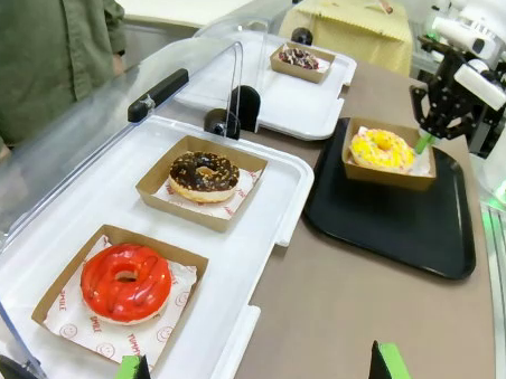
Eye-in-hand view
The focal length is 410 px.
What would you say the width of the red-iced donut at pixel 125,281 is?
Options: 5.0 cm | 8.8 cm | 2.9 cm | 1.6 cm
8.8 cm
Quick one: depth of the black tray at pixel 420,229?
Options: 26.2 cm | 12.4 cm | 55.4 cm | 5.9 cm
55.4 cm
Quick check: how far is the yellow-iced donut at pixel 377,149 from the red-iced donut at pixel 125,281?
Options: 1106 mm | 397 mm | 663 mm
397 mm
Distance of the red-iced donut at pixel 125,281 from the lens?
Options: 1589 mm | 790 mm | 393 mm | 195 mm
393 mm
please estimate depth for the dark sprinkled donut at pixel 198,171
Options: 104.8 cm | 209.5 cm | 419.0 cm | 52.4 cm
52.4 cm
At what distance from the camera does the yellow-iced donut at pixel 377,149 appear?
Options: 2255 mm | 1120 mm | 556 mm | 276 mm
556 mm
